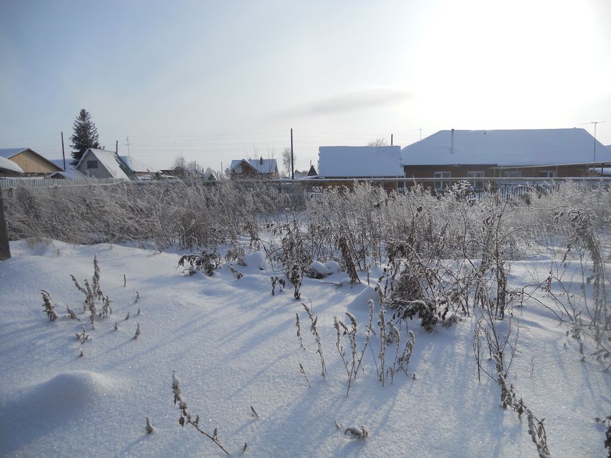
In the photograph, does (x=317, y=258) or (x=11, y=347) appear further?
(x=317, y=258)

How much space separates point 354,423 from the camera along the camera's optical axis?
140 cm

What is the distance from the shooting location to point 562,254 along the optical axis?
4.02 meters

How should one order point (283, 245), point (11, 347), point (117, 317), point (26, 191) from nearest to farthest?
point (11, 347), point (117, 317), point (283, 245), point (26, 191)

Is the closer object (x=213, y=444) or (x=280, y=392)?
(x=213, y=444)

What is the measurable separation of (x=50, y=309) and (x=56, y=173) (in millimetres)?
31964

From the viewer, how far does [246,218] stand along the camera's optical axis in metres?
5.69

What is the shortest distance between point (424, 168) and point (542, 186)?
68.0 feet

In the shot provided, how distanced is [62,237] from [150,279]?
2637 mm

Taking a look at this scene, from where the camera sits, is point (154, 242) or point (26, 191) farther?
point (26, 191)

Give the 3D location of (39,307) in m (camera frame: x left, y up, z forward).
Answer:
(1.85, -0.55, 2.43)

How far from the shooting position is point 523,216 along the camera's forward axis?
5207 millimetres

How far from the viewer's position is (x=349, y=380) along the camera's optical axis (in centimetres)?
162

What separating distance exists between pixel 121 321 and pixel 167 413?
1.09 metres

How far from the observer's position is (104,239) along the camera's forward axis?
5051 mm

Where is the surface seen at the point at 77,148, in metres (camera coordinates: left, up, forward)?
(28.06, 9.87, 43.06)

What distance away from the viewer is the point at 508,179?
25.2 ft

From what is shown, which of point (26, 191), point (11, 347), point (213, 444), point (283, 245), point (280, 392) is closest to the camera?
point (213, 444)

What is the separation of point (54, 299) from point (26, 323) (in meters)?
0.39

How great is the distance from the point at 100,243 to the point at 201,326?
3349 mm

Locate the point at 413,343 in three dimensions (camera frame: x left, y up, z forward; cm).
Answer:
(-52, -56, 169)

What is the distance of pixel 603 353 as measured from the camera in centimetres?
190

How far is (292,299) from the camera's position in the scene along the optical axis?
2828 millimetres
